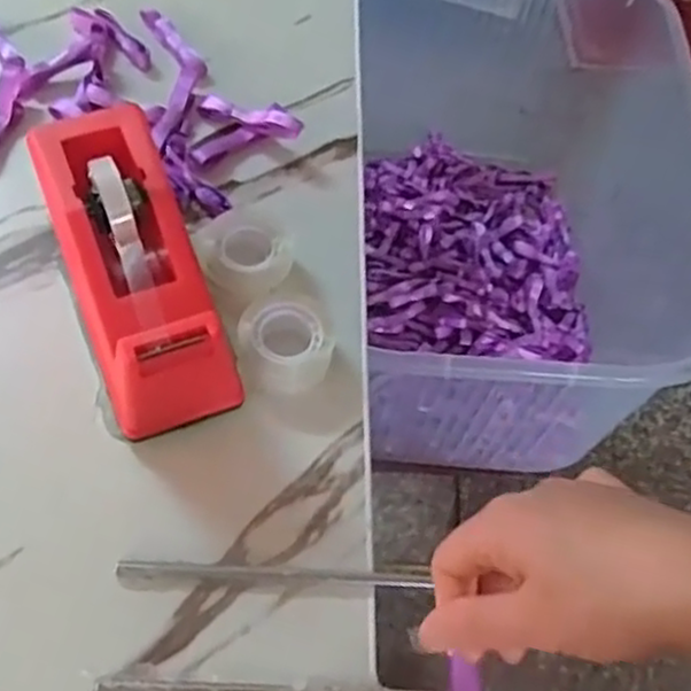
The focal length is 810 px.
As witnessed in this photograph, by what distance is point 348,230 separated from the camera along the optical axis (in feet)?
1.51

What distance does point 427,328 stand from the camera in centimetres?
84.2

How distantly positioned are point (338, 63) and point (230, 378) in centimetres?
25.6

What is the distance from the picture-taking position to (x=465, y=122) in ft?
5.71

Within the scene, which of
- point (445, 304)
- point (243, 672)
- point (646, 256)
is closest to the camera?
point (243, 672)

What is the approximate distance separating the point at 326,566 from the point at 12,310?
20.9cm

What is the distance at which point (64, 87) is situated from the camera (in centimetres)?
49.0

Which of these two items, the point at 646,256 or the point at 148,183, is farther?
the point at 646,256

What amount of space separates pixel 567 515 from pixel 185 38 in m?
0.40

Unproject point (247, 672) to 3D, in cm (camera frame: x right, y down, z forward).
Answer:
(-4.1, 13.7, 33.2)

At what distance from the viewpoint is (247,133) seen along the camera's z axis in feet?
1.59

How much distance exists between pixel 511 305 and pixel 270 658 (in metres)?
0.59

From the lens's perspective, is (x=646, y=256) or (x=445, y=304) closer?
(x=445, y=304)

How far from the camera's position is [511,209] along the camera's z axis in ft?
3.23

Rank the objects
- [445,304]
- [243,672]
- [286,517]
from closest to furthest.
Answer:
[243,672] → [286,517] → [445,304]

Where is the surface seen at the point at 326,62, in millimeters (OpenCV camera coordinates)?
(-13, -181, 532)

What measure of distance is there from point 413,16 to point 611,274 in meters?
0.85

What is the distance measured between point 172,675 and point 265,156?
0.30 metres

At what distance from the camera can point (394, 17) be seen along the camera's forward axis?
164.8 centimetres

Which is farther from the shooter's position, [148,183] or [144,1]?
[144,1]

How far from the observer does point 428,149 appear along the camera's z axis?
102.3cm

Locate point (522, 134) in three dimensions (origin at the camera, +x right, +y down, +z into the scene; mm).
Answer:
(359, -430, 1734)

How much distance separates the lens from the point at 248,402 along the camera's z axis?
39.4 cm
